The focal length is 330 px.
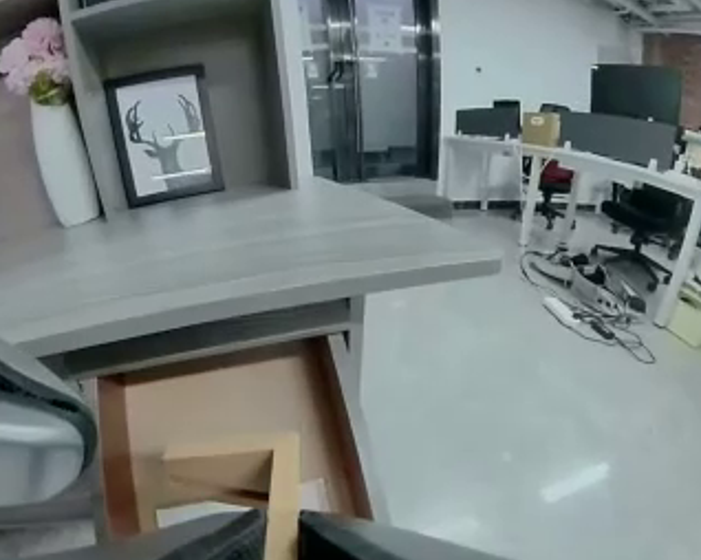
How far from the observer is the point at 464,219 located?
331.6 centimetres

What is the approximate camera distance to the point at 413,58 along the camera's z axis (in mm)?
3033

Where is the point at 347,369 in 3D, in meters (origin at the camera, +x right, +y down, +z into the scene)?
(-0.001, 0.062, 0.228)

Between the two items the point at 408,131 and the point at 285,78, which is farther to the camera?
the point at 408,131

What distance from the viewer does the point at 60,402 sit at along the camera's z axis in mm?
67

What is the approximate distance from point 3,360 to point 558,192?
3896 millimetres

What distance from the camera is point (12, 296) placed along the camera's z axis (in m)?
0.17

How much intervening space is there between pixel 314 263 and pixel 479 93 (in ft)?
12.78

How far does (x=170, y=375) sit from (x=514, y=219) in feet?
12.06

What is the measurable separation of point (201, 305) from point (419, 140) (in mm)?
3599

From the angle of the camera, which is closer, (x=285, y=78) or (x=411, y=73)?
(x=285, y=78)

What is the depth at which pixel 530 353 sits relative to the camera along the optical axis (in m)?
1.31

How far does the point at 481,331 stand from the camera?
1455 millimetres

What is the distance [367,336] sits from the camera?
1.40 meters

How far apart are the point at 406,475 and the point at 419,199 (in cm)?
287.2

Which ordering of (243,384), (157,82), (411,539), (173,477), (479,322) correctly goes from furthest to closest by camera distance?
(479,322), (157,82), (243,384), (173,477), (411,539)

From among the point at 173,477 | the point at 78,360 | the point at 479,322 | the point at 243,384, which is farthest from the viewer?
the point at 479,322

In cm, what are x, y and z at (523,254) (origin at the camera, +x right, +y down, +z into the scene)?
(123.4, -20.8, 236.1)

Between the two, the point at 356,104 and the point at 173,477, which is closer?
the point at 173,477

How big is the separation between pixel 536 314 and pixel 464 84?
8.738ft

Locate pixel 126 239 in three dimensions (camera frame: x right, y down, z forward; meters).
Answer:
(-0.211, -0.048, 0.279)

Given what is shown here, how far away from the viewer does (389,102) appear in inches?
124.25

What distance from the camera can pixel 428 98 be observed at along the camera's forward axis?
321.4cm
